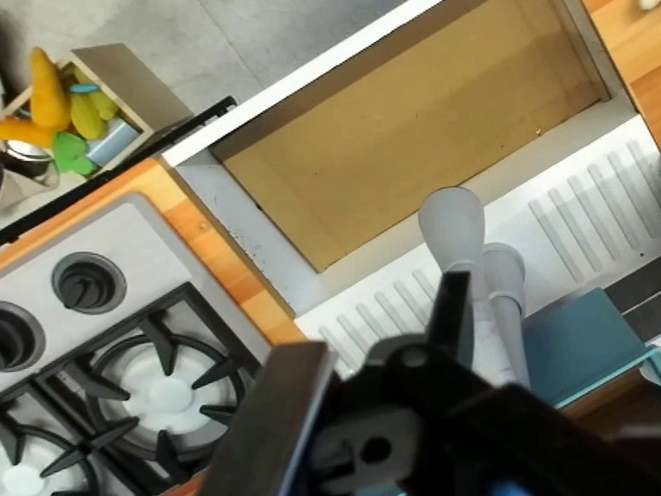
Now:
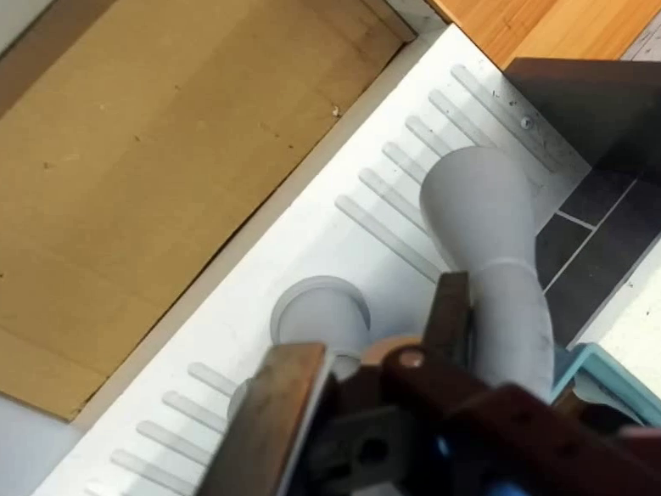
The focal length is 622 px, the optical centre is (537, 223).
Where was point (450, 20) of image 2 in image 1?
[638, 111]
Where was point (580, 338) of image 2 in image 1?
[653, 341]
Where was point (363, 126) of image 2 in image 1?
[562, 162]
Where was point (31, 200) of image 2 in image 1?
[346, 135]
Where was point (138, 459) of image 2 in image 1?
[366, 314]
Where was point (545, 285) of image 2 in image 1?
[639, 300]
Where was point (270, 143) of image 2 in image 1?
[491, 140]
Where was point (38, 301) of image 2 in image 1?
[327, 196]
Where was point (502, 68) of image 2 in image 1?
out of view
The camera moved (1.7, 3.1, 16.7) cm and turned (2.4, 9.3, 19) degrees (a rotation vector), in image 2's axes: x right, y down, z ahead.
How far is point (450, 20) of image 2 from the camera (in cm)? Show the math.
Same point in image 1: (638, 111)
Lens distortion: small
With the camera's turn undone = (638, 111) rotated by (-2.4, -9.3, -19) degrees = (501, 128)
Shift in y = 128 - 20 = 108 px
Pixels from centre = 128 - 223 = -95 px
Depth = (focal length · move down - pixels from centre · move ahead) / shift = (622 · 3.1 - (-95) · 16.7) / 108 = (1928.2 - (-1586.5)) / 108 = 3514.7 / 108 = 32.5 cm
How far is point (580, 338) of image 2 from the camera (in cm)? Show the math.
Same point in image 1: (653, 341)
Lens distortion: small
With the camera's turn undone = (653, 341) rotated by (-2.4, -9.3, -19) degrees = (589, 338)
Shift in x = 589 - 580 = 9 px, too small to triangulate
Depth by eye ≈ 27.3 cm
